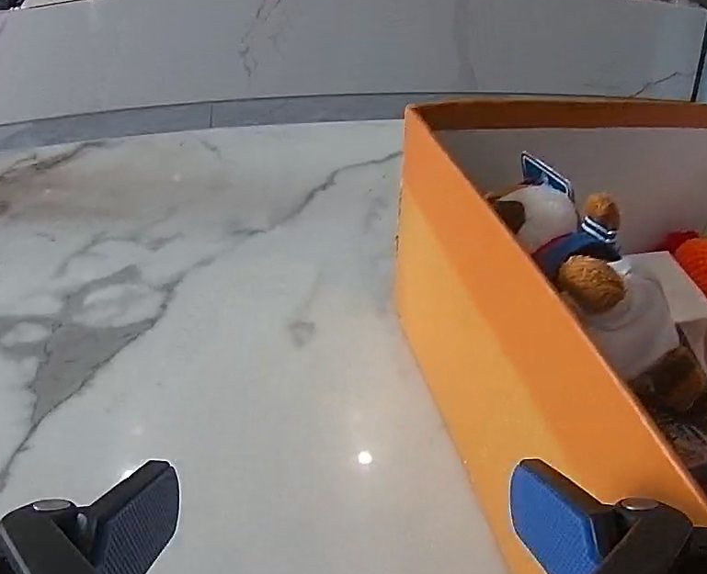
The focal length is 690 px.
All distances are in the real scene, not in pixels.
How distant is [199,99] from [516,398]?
158.8 cm

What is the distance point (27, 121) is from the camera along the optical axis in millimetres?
1607

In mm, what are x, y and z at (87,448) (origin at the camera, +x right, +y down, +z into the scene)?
(-119, 72, 285)

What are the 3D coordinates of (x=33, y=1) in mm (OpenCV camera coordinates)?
(-796, -721, 1481)

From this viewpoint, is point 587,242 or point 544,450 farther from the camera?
point 587,242

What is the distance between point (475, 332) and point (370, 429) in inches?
3.00

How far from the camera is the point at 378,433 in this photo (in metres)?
0.300

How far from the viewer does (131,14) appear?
4.942 ft

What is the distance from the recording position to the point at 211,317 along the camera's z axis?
36.3 centimetres

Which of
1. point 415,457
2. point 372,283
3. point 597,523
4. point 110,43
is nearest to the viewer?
point 597,523

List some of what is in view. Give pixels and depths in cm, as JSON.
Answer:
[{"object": "bench", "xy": [209, 283], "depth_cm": 38.8}]

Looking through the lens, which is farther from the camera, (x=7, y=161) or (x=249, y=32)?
(x=249, y=32)

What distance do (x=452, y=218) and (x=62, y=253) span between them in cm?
26.8

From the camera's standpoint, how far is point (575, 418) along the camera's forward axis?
0.182 m

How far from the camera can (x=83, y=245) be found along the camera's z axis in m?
0.419

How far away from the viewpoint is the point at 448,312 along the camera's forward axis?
281 mm

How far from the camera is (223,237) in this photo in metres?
0.425

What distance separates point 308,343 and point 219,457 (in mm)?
84
